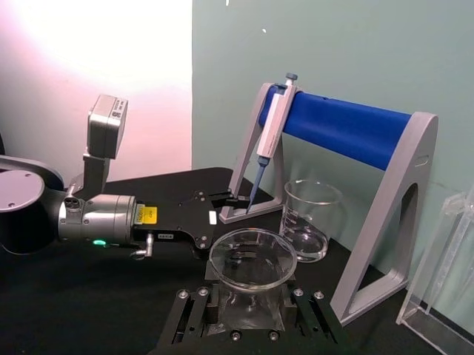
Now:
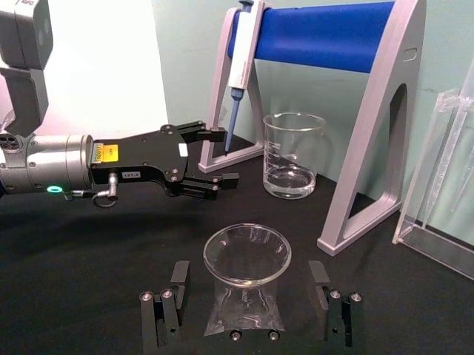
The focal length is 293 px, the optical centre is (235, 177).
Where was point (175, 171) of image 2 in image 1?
[204, 238]
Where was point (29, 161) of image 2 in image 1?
[84, 219]
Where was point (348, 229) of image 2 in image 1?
[355, 303]
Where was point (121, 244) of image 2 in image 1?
[143, 290]
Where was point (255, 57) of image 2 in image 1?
[283, 131]
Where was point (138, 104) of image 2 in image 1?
[166, 140]
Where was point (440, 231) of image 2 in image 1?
[443, 316]
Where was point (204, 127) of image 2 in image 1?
[232, 195]
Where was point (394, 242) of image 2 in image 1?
[397, 322]
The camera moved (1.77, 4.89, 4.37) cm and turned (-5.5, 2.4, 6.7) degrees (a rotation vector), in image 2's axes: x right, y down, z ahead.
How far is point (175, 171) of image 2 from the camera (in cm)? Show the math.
In image 1: (204, 238)
Lens distortion: small
Corrected for the turn = (204, 238) rotated by (5.5, -2.4, -6.7) degrees = (198, 213)
Disparity in y = 213 - 171 = 42 px
Pixels from centre = 213 - 177 = 36 px
Depth = (focal length * move down - pixels from centre * move ahead) / disparity = (293 * 4.89 - 36 * 4.37) / 42 = (1432.77 - 157.32) / 42 = 1275.45 / 42 = 30.4 cm
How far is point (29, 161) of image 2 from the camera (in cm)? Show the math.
In image 1: (84, 219)
Lens distortion: small
Corrected for the turn = (84, 219) rotated by (5.5, -2.4, -6.7) degrees = (74, 209)
Disparity in y = 209 - 161 = 48 px
Pixels from centre = 209 - 177 = 32 px
Depth = (focal length * move down - pixels from centre * move ahead) / disparity = (293 * 4.89 - 32 * 4.37) / 48 = (1432.77 - 139.84) / 48 = 1292.93 / 48 = 26.9 cm
